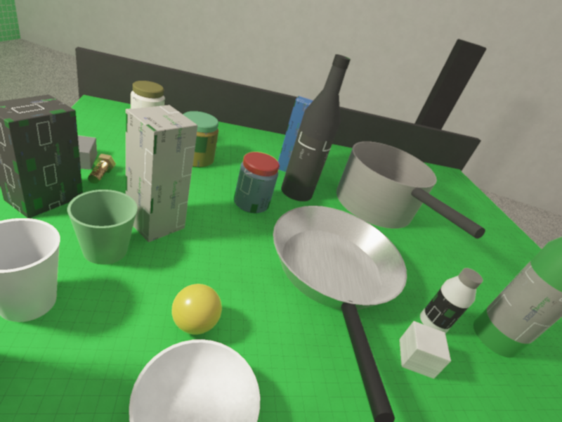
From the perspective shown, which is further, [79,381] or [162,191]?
[162,191]

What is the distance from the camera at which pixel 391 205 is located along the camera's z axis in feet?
2.415

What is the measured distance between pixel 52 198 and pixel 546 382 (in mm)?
826

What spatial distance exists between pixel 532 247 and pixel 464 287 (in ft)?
1.723

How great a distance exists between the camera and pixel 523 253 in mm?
844

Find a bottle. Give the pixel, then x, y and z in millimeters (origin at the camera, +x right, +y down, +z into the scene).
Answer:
(315,136), at (69, -146, 680)

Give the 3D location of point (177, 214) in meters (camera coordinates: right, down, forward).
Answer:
(-0.170, 0.005, 0.567)

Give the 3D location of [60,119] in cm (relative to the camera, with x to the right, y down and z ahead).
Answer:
(-31.7, -13.1, 49.6)

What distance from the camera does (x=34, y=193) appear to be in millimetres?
515

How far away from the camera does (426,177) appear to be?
81.8 cm

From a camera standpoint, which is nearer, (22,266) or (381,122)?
(22,266)

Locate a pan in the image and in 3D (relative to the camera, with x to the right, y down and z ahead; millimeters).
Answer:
(344,273), at (112, 111, 609)

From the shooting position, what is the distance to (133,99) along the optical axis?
0.694 meters

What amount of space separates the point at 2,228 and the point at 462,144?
121.2 centimetres

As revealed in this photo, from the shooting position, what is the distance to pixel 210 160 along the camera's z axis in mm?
774

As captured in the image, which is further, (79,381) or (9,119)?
(9,119)

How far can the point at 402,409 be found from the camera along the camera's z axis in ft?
1.438

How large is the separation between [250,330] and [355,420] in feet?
0.553

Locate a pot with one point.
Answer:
(389, 195)

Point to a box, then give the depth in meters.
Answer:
(38, 154), 0.493 meters

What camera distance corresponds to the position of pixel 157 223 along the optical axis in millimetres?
544
